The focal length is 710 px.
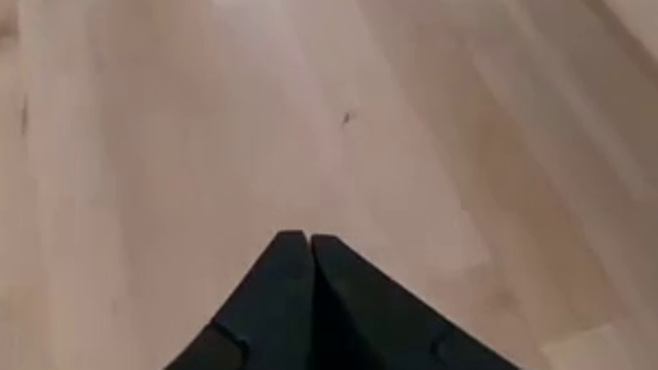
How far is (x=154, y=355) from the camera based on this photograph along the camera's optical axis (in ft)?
1.203

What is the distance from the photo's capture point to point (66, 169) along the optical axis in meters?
0.431

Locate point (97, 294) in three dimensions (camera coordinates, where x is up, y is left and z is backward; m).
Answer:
(-0.061, 0.130, -0.387)

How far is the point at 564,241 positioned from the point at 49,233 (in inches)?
11.34

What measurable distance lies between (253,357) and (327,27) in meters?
0.424

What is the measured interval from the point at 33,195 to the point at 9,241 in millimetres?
33

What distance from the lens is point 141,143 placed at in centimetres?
43.7

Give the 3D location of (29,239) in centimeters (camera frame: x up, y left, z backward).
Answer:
(-3.3, 18.0, -40.8)

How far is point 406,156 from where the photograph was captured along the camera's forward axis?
417 mm

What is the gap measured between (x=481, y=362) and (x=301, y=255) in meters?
0.033

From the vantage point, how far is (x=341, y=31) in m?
0.470

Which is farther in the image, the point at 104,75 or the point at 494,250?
the point at 104,75

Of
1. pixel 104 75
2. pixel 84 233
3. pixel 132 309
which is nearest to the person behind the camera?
pixel 132 309

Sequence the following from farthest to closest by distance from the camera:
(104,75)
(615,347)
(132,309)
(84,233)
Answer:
(104,75), (84,233), (132,309), (615,347)

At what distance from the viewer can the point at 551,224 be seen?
389 millimetres

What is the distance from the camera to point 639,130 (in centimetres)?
41.3

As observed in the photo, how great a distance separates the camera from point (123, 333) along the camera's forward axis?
374 mm

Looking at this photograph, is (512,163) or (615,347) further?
(512,163)

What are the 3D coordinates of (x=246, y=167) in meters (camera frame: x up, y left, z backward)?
(0.011, 0.050, -0.421)

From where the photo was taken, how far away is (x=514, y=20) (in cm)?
46.2

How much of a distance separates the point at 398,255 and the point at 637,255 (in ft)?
0.385

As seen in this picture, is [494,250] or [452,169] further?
[452,169]

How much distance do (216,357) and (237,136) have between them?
1.220ft
